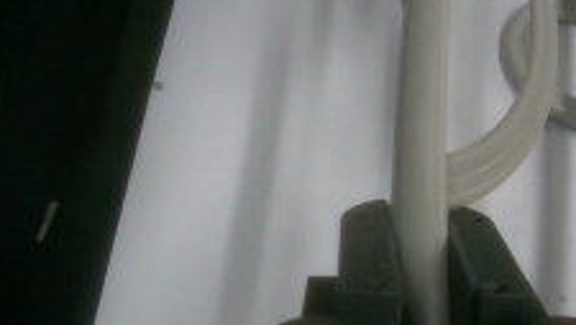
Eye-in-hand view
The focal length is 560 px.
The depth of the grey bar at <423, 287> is 9cm.
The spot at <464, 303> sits 8cm from the camera.
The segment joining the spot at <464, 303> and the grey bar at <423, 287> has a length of 1cm.
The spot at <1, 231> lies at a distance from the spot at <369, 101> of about 13cm.
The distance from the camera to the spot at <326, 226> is 17cm.
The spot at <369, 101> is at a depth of 19cm.
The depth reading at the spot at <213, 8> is 20cm.
